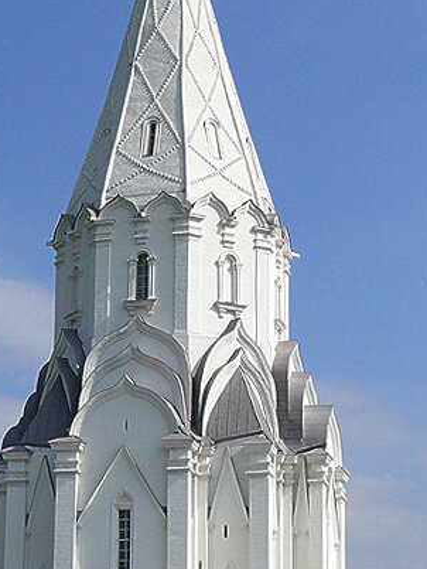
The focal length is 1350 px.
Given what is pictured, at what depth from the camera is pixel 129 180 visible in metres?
38.7

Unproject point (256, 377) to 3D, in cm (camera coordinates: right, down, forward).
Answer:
(117, 254, 3700)

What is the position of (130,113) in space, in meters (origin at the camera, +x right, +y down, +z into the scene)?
(-2.43, -4.97, 39.70)

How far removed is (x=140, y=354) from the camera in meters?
36.2

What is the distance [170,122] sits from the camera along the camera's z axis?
3915 cm

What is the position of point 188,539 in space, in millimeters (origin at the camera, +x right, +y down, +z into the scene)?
(-628, 6481, 34117)

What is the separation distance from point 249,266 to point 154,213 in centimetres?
327

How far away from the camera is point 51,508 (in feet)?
120

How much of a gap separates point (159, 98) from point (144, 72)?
108cm

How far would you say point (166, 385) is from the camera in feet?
118

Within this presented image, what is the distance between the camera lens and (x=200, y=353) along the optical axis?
36.8m

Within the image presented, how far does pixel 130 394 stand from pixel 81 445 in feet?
6.16

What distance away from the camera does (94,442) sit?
3572cm

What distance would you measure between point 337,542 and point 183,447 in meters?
6.82

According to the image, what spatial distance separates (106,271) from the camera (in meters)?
37.9

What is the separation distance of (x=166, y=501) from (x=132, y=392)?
308cm

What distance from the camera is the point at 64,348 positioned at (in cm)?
3792

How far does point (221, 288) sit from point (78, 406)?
211 inches
